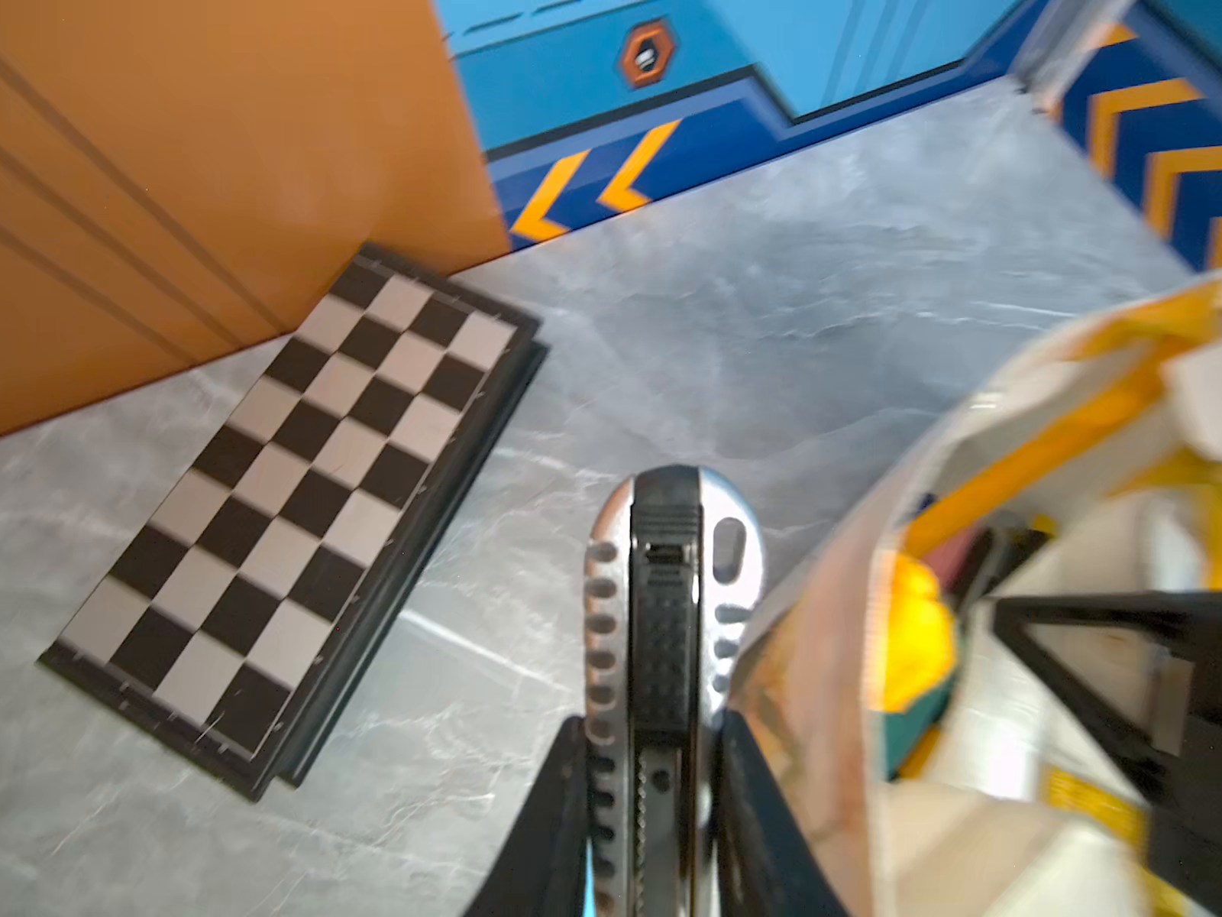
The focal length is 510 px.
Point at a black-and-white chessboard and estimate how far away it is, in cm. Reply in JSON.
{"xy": [225, 632], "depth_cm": 30.1}
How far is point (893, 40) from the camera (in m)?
0.454
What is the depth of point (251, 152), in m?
0.317
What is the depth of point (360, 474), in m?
0.333
